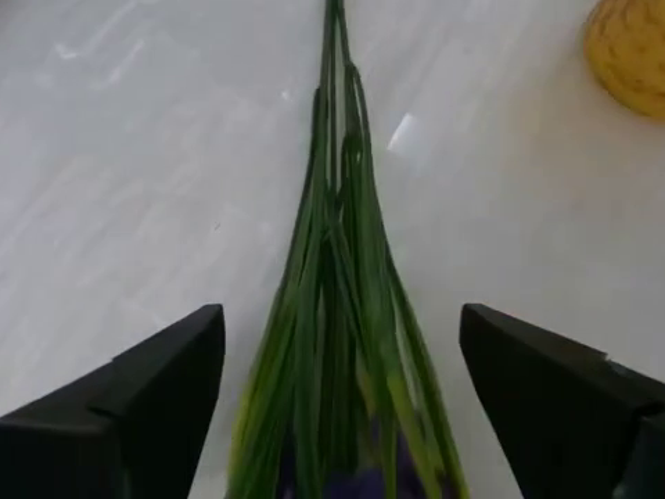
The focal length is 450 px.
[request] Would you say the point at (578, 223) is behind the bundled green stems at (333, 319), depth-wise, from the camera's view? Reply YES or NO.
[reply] YES
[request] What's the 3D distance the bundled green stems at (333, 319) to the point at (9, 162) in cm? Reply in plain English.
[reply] The 3D distance between the bundled green stems at (333, 319) and the point at (9, 162) comes to 12.6 centimeters.
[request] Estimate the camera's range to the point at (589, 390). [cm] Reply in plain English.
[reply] The picture puts the point at (589, 390) at a depth of 6.8 centimeters.
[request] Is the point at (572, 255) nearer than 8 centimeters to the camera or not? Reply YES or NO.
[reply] NO
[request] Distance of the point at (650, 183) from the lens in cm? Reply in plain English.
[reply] The point at (650, 183) is at a depth of 16.1 centimeters.
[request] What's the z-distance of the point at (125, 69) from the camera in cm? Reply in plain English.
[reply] The z-distance from the camera to the point at (125, 69) is 15.9 centimeters.
